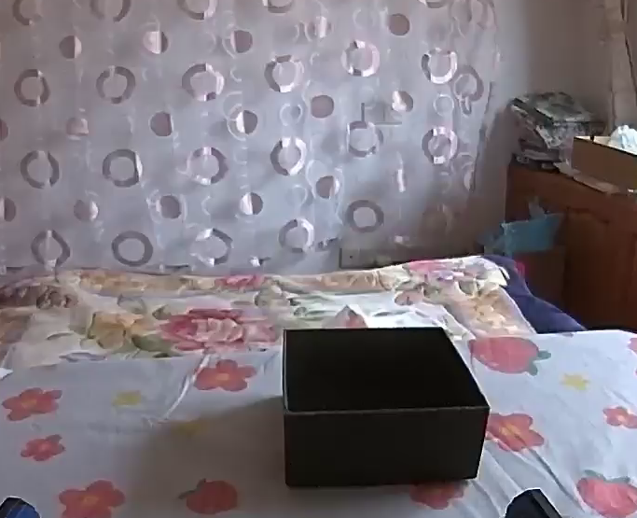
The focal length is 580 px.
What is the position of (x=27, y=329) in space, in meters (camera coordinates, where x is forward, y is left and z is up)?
(1.131, 0.633, -0.139)

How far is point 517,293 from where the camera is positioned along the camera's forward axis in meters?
1.462

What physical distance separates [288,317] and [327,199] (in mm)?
1062

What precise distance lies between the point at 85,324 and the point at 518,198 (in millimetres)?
1833

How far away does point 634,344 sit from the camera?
21.86 inches

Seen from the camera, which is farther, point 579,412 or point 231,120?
point 231,120

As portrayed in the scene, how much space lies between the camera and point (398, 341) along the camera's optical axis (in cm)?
44.8

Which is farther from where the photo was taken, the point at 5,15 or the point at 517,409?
the point at 5,15

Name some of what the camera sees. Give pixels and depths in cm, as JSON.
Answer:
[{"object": "floral quilt", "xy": [239, 311], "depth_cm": 135.2}]

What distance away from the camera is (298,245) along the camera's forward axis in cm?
233.7

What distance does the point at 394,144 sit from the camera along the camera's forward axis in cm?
228.6

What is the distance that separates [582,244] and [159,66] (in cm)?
168.3

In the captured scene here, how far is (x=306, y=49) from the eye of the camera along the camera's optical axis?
212.4 centimetres

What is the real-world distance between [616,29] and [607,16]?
0.064m

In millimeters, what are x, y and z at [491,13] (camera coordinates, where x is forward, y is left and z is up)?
(2219, -739, 1059)

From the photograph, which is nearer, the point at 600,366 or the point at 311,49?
the point at 600,366

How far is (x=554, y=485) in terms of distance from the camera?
1.123 ft

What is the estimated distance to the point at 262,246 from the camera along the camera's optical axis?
7.560 feet
